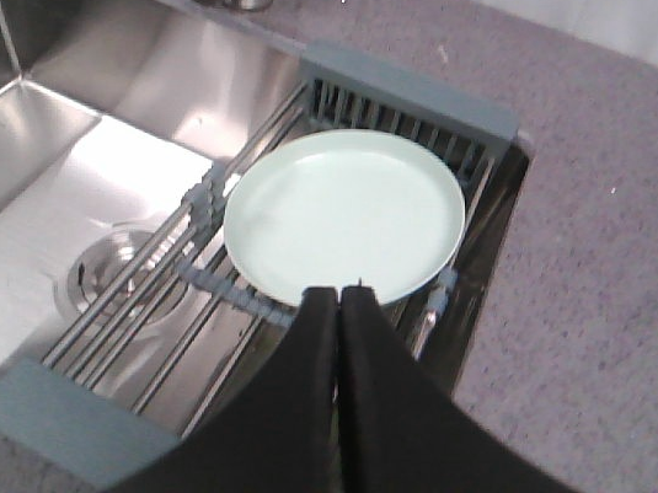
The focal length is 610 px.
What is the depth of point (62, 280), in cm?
56.1
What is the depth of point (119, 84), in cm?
66.0
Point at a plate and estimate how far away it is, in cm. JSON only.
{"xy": [340, 209], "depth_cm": 47.9}
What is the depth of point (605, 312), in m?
0.38
